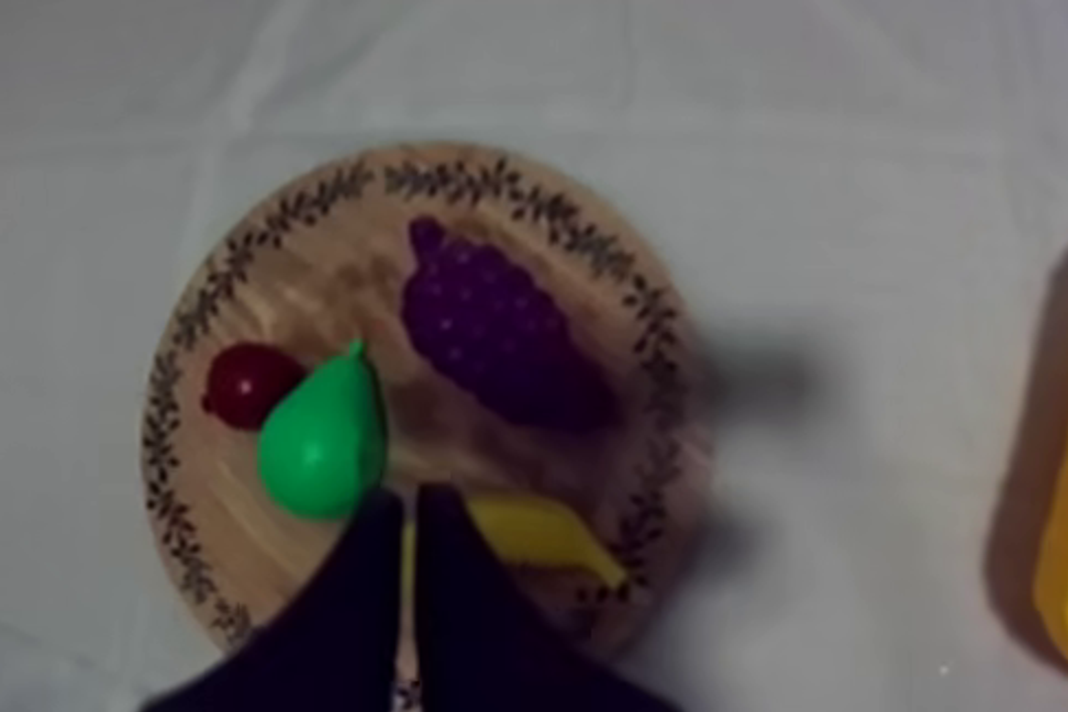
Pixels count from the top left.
[request] If the left half of the photo were blacked out, could you still see the part of the round wooden board seen at 299,280?
[reply] No.
[request] For the round wooden board seen at 299,280 to come late in a sideways sweep across the picture, which side should the sweep start on, left or right?
[reply] Right.
